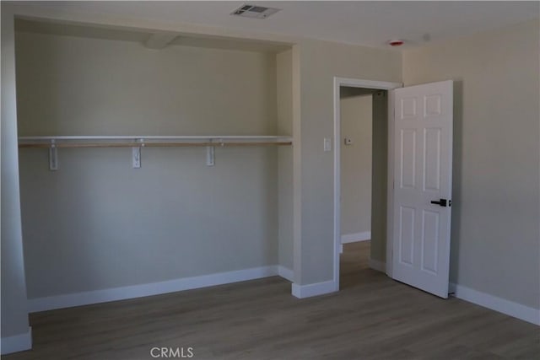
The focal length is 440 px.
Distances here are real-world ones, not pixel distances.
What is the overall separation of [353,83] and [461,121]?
105 cm

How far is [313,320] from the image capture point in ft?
11.7

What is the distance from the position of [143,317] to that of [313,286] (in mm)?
1556

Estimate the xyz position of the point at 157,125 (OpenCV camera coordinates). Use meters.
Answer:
(-1.07, -0.52, 4.21)

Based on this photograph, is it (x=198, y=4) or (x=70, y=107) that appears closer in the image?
(x=198, y=4)

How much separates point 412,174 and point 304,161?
1.10 m

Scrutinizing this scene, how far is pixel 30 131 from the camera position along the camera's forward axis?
3721mm

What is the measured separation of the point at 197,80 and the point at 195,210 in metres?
1.29

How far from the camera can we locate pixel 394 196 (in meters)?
4.53

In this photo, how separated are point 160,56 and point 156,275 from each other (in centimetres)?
208

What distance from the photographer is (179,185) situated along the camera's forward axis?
14.1ft

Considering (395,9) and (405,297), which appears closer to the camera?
(395,9)

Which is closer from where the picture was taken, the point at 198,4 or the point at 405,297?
the point at 198,4

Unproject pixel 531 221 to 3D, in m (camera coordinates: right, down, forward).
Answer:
(2.05, 0.33, 3.47)

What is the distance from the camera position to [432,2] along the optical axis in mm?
3000

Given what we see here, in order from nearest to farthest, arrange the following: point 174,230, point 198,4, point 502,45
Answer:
point 198,4, point 502,45, point 174,230

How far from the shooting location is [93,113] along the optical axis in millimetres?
3936

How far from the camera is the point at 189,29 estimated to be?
3.49 metres

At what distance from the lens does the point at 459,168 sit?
4031 millimetres

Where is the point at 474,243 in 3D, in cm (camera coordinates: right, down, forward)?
(182, 56, 392)

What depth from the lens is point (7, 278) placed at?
2.98 metres

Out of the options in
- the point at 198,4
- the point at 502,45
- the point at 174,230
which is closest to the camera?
the point at 198,4

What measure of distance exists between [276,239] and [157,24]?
8.33 ft
